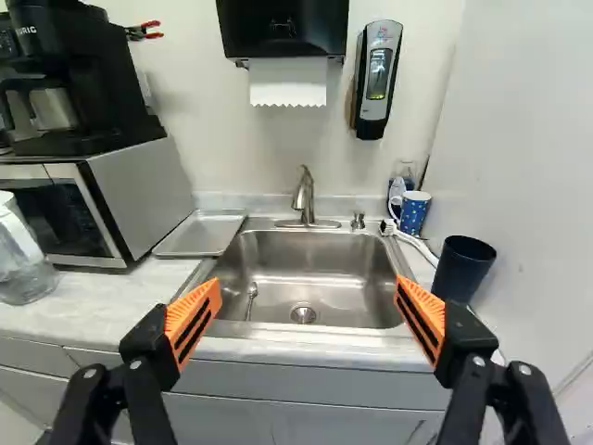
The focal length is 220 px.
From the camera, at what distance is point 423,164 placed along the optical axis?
2.615 ft

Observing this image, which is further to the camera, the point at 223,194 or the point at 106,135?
the point at 223,194

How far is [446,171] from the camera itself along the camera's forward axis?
645 mm

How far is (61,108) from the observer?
57.9cm

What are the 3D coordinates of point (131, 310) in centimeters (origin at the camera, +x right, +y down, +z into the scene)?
(-41.7, 18.9, 52.4)

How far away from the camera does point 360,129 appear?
0.70m

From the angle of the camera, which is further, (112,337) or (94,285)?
(94,285)

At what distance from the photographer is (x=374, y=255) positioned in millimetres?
793

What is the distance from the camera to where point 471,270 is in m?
0.41

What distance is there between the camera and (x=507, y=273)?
0.41m

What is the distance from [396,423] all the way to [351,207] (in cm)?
68.8

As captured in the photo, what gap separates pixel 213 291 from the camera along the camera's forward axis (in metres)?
0.17

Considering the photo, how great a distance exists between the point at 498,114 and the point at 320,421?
0.83 m

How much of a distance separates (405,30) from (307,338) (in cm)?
86.7

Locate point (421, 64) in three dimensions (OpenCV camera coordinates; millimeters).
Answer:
(355, -511, 665)

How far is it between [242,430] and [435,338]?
2.558 feet

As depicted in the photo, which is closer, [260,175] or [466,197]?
[466,197]
